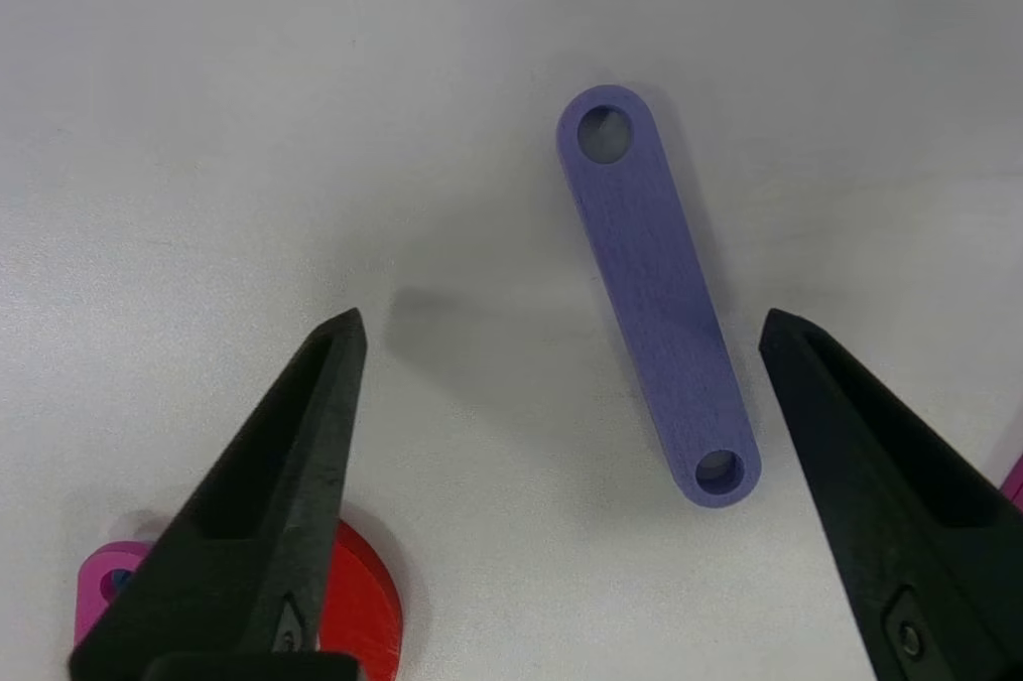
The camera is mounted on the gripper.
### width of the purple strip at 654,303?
1.8 cm

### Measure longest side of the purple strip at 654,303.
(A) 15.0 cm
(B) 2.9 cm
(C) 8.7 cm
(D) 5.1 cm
(C) 8.7 cm

